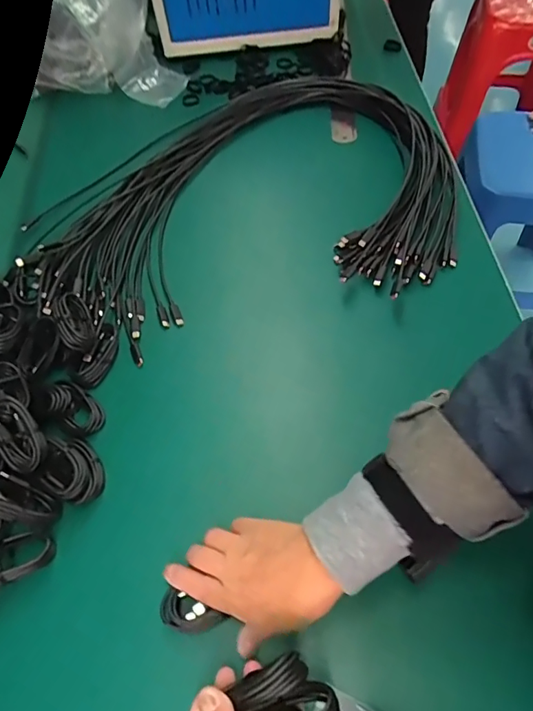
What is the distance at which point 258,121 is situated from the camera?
71.4 cm

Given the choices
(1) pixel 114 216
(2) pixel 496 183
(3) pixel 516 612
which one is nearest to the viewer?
(3) pixel 516 612

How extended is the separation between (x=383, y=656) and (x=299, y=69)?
848 millimetres

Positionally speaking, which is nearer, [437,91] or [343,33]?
[343,33]

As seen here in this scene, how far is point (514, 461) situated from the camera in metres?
0.309

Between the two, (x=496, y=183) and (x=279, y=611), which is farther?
(x=496, y=183)

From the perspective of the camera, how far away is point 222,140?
0.716 m

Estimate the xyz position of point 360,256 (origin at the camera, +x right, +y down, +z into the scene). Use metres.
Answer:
(0.116, -0.122, 0.597)

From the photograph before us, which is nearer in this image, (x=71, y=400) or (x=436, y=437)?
(x=436, y=437)

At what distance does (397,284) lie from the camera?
0.550 meters

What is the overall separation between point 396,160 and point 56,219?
1.622ft

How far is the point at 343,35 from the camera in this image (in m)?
0.871

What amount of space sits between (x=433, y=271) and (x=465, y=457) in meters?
0.322

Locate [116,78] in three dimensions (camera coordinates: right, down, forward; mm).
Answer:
(-254, -471, 822)

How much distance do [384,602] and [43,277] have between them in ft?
1.687

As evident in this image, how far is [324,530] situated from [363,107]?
65.4 centimetres

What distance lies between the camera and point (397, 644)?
1.372 feet

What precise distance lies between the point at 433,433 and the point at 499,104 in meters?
2.143

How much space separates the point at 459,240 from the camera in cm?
59.6

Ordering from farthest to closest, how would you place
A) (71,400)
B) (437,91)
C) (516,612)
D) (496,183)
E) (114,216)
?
(437,91) → (496,183) → (114,216) → (71,400) → (516,612)

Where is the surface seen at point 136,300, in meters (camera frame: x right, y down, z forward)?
(-0.158, -0.066, 0.587)

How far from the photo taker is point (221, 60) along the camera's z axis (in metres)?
0.845

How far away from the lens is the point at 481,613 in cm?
42.5
